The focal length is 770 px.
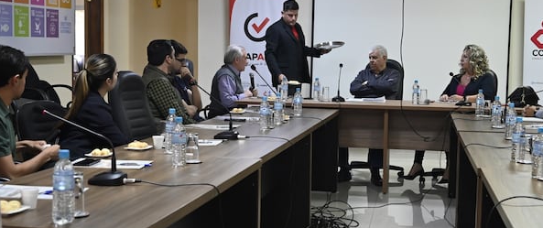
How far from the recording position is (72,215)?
2.05m

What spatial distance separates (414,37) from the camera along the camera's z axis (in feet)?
26.7

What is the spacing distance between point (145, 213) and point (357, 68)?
248 inches

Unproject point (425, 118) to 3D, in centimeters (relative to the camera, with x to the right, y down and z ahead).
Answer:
(123, 4, 617)

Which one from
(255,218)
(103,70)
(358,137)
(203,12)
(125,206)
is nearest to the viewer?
(125,206)

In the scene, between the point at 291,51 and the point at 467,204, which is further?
the point at 291,51

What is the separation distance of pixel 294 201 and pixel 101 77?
1.56 m

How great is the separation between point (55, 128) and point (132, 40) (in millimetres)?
6072

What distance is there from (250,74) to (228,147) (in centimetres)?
403

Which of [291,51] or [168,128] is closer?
[168,128]

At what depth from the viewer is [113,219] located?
207cm

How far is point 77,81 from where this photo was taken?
3.84 meters

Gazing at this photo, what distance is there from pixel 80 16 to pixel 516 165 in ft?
29.1

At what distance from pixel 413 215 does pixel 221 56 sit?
398 cm

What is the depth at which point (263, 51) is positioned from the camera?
8398 millimetres

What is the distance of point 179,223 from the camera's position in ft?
9.29

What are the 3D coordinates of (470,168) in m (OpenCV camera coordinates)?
(1.15, 0.32, 4.46)

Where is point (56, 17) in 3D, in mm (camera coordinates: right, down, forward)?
(-2037, -910, 7346)

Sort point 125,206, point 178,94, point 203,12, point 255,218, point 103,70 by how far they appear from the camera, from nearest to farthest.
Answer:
point 125,206 → point 255,218 → point 103,70 → point 178,94 → point 203,12

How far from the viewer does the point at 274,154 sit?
3610mm

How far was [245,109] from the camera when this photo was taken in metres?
6.06

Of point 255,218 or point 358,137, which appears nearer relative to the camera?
point 255,218

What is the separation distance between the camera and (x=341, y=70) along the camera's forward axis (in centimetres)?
827
